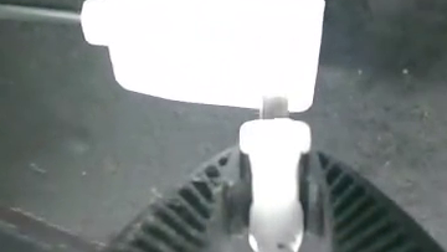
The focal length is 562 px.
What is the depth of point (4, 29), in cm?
15.3
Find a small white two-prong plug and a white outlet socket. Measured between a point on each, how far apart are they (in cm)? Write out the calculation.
Small white two-prong plug: at (275, 182), depth: about 12.5 cm
White outlet socket: at (216, 34), depth: about 12.9 cm
Difference in the image plane: about 3.6 cm
Depth difference = 12.9 - 12.5 = 0.4 cm
Total distance = sqrt(difference in the image plane^2 + depth difference^2) = sqrt(3.6^2 + 0.4^2) = 3.6 cm
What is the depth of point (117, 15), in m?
0.130
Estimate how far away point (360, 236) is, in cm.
10.3
